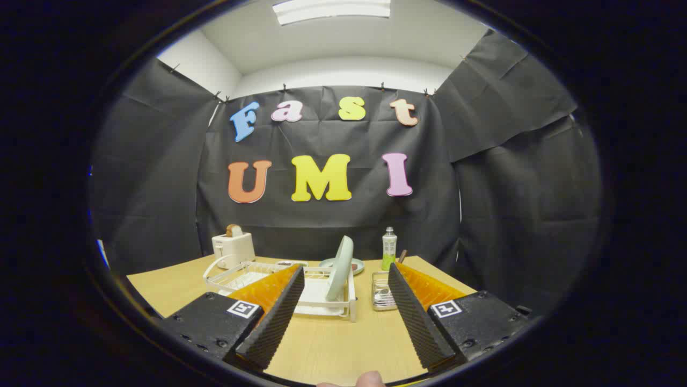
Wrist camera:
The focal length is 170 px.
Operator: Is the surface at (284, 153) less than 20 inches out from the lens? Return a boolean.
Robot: false
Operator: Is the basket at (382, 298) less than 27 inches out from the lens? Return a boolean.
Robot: true
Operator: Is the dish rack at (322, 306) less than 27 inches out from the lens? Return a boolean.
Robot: true
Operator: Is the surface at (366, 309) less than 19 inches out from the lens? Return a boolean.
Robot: true
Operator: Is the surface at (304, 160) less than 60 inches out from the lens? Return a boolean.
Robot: true
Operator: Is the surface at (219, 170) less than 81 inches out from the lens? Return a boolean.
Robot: true
